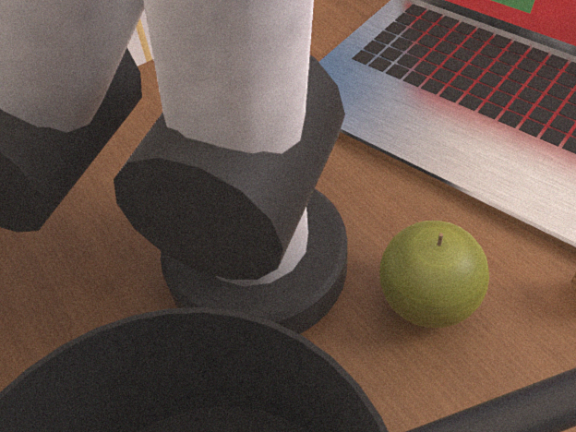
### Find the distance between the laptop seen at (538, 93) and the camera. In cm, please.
53.5

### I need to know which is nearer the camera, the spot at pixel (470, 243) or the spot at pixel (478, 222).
spot at pixel (470, 243)

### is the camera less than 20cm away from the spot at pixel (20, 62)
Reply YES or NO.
NO

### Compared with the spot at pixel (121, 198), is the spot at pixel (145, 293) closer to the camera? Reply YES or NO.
NO

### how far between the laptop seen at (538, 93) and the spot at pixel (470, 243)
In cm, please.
22.4

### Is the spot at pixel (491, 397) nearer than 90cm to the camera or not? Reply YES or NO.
YES

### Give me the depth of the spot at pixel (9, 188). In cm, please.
34.2

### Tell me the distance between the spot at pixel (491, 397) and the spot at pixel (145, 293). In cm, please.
24.7

